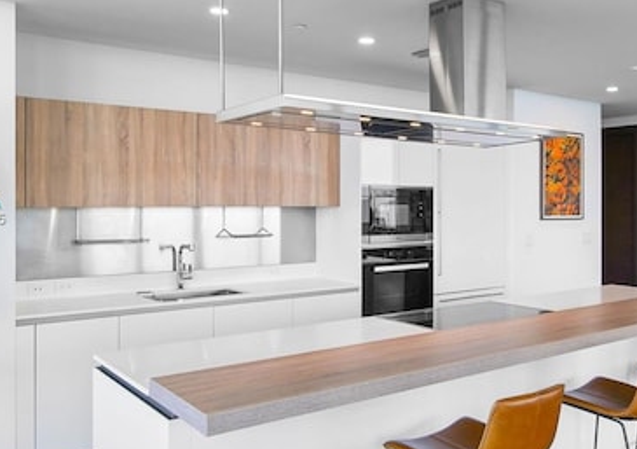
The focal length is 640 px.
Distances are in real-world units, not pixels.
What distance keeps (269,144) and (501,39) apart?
198 cm

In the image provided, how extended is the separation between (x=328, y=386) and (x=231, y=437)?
0.41 m

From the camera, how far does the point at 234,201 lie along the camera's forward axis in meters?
4.52

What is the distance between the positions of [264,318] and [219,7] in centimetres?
200

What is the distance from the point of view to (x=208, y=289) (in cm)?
466

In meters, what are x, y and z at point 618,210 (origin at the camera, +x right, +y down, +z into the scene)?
(3.78, -0.18, 7.90)

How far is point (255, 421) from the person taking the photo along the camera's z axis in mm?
1736

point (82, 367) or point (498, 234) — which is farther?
point (498, 234)

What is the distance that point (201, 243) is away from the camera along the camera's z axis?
473 centimetres

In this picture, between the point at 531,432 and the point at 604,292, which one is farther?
the point at 604,292

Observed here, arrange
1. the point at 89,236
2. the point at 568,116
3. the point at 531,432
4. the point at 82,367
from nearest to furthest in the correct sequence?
the point at 531,432, the point at 82,367, the point at 89,236, the point at 568,116

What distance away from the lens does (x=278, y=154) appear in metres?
4.73

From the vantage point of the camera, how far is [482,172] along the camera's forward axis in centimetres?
563

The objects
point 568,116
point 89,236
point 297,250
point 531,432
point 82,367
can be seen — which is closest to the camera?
point 531,432

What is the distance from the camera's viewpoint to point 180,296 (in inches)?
167

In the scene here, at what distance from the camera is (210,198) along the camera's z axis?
4.40 meters

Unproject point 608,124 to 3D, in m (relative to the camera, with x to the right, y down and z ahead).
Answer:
(3.65, -1.25, 7.90)

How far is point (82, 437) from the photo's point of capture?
363cm

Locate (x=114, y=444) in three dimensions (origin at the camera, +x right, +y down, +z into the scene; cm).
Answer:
(-72, 78, 230)

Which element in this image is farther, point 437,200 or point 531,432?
point 437,200

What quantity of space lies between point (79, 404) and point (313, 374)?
2.13 meters

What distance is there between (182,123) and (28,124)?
0.95 m

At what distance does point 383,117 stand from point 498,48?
949mm
